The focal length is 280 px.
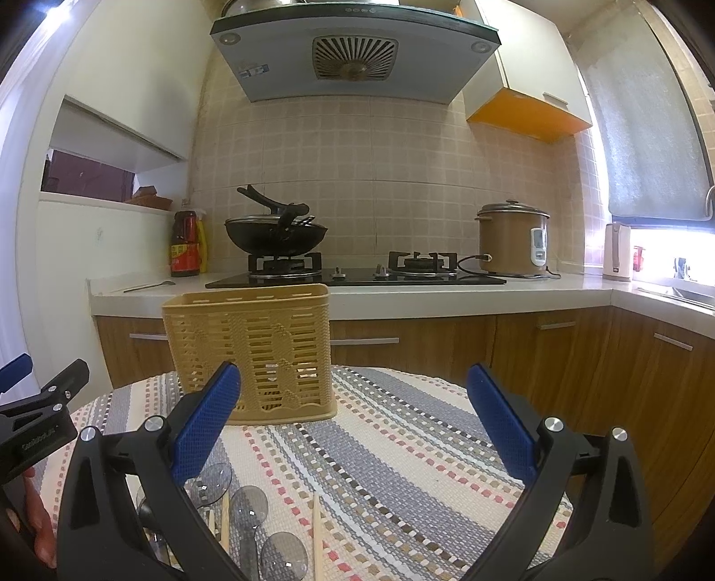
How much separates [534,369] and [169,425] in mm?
742

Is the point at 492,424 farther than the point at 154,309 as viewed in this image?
No

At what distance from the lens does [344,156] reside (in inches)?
40.08

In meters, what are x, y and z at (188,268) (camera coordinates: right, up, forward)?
(-0.612, 0.081, 0.864)

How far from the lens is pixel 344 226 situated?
106.0 cm

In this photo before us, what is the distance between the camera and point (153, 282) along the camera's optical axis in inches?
27.00

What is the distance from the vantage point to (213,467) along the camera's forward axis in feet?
0.647

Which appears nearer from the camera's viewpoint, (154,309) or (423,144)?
(154,309)

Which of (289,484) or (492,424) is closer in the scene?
(492,424)

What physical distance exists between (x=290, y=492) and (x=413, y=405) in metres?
0.183

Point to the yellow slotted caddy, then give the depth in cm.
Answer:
(250,349), 25.7 cm

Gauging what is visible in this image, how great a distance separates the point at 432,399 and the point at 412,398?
0.025 meters

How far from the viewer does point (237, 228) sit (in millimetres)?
678

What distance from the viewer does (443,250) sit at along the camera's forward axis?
110.1cm

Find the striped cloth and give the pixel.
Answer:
(403, 447)

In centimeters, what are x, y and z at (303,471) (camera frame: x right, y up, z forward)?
(-4.9, -16.3, 20.8)

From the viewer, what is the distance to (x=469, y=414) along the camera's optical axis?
28.2cm

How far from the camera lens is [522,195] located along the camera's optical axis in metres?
1.086

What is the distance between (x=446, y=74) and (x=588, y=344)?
105.1 cm
